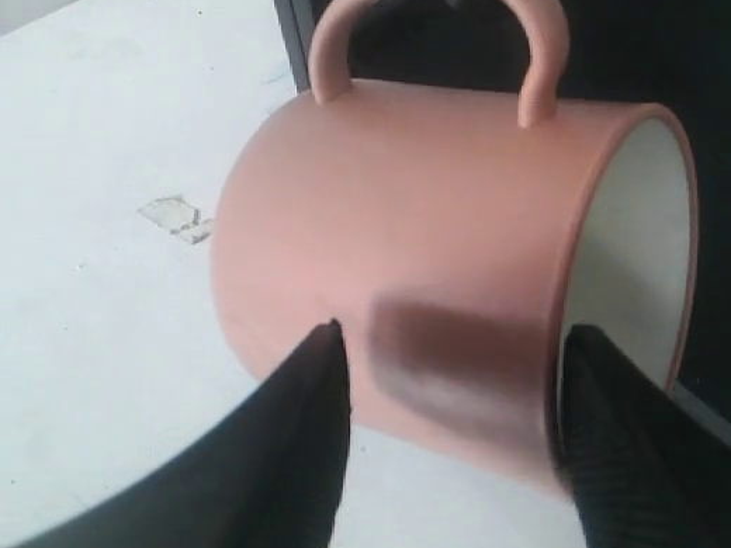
Pointing the TCP at the mug near column 421, row 205 means moving it in the image up.
To be level with the mug near column 421, row 205, the gripper must still advance 0.022 meters.
To line the gripper up with the mug near column 421, row 205, it needs to move 0.007 meters left.
